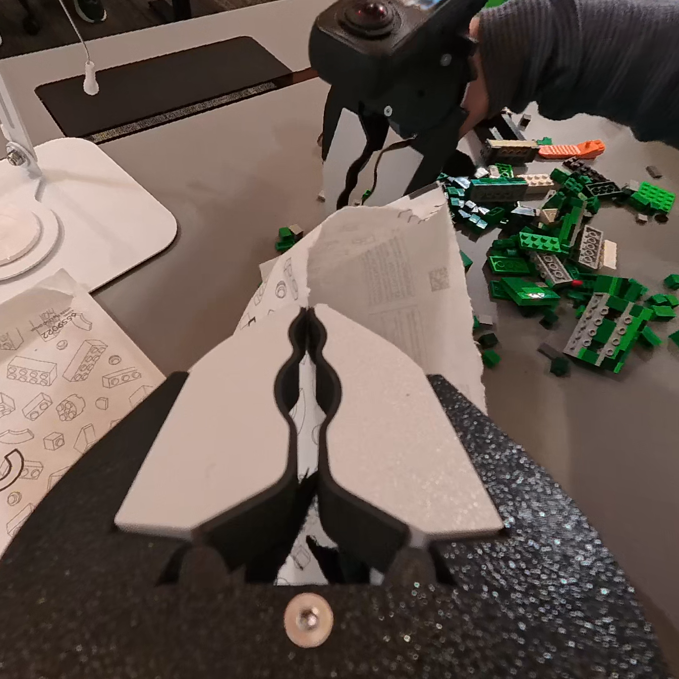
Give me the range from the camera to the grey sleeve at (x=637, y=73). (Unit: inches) 10.5 in
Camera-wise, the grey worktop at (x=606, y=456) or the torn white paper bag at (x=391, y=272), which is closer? the torn white paper bag
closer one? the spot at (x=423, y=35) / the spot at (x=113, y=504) the spot at (x=113, y=504)
